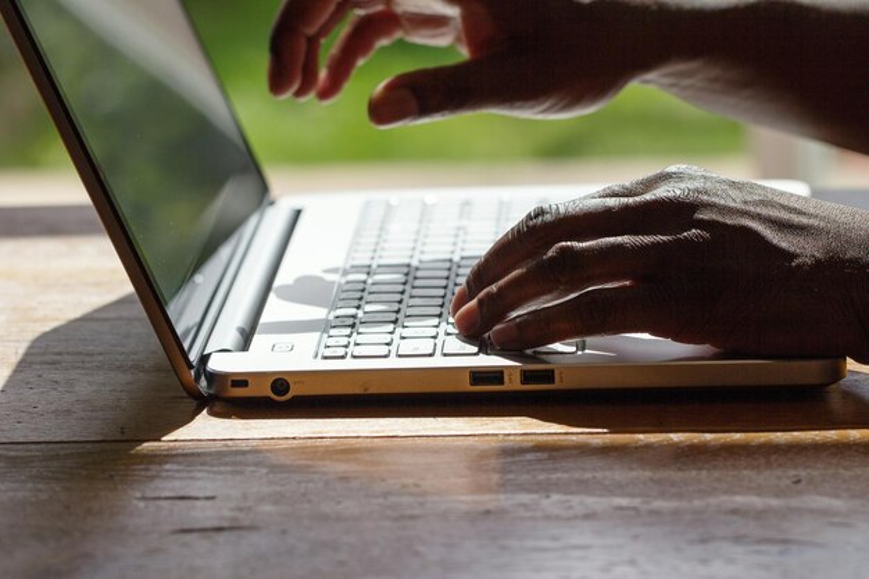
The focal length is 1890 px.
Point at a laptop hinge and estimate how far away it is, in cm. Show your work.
Pixel: (251, 282)
Opposite edges: (200, 368), (288, 204)
Size in the image = sqrt((288 - 200)**2 + (368 - 204)**2) = 186 px
True size ~ 8.0 cm
Depth = focal length * true size / size in the image = 1890 * 8.0 / 186 = 81.3 cm
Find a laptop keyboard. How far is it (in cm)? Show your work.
Pixel: (414, 279)
Opposite edges: (322, 357), (508, 202)
Size in the image = sqrt((508 - 322)**2 + (357 - 202)**2) = 242 px
True size ~ 10.4 cm
Depth = focal length * true size / size in the image = 1890 * 10.4 / 242 = 81.2 cm
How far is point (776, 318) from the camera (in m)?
0.705
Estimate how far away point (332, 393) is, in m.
0.720
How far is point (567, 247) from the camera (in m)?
0.718
